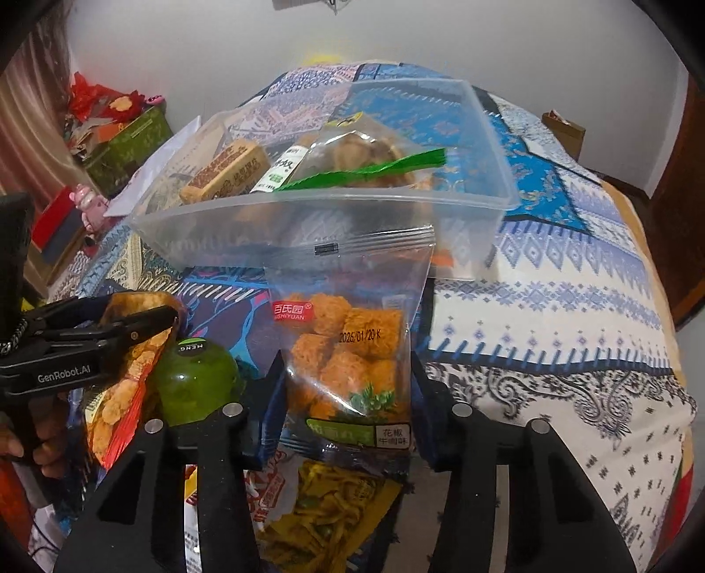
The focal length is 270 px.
camera depth of the bin at 309,207: 4.8 inches
real distance the yellow pack at 326,520 to the bin at 309,207: 5.6 inches
the yellow pack at 326,520 z-depth: 3.4 inches
pixel 275,91 depth estimate: 14.4 inches
depth to the green round cup at 194,379: 4.1 inches
pixel 517,411 camera range: 4.0 inches
farther object (pixel 191,335 | pixel 448,426): pixel 191,335
